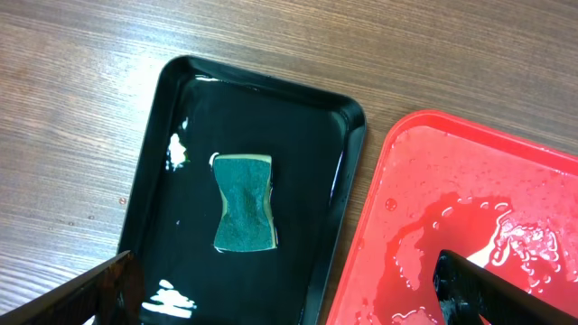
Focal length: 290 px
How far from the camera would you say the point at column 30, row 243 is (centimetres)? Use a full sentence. Relative to the camera, the point at column 30, row 243 sits at a depth of 28.8 cm.
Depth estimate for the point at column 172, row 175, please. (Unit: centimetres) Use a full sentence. The scene depth at the point at column 172, row 175 is 29.3 cm.
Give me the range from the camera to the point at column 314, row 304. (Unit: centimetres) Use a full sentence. The point at column 314, row 304 lies at roughly 29.3 cm from the camera.
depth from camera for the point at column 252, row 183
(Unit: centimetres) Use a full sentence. Seen from the camera, the point at column 252, row 183 lies at a depth of 26.8 cm.
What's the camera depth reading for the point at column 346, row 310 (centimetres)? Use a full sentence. The point at column 346, row 310 lies at roughly 30.4 cm from the camera.
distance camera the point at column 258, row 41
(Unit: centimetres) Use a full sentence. The camera's distance to the point at column 258, row 41 comes out to 29.8 cm.
